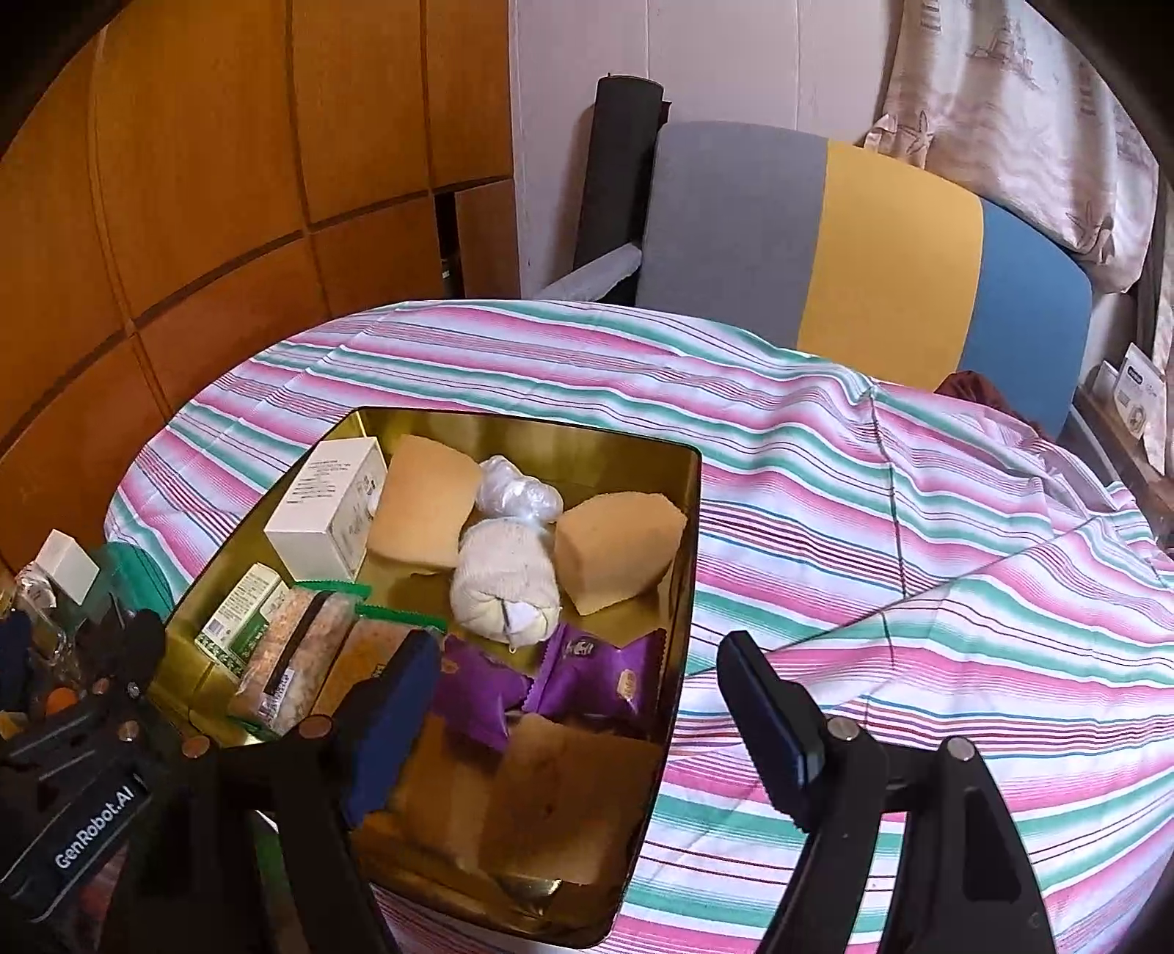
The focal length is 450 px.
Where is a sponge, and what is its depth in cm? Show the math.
Location: (617, 544)
Edge pixels: (555, 570), (685, 518)
Apparent span = √((685 − 555)² + (570 − 518)²) = 140 px
True span ≈ 7.2 cm
Distance from the camera = focal length × true span / apparent span = 450 × 7.2 / 140 = 23.1 cm
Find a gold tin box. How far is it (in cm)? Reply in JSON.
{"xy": [585, 461], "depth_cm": 31.4}
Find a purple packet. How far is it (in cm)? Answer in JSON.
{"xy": [475, 690], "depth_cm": 17.6}
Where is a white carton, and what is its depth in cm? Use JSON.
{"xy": [320, 525], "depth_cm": 23.4}
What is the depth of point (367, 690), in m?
0.081
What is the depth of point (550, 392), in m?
0.419
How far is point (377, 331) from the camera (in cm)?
56.1
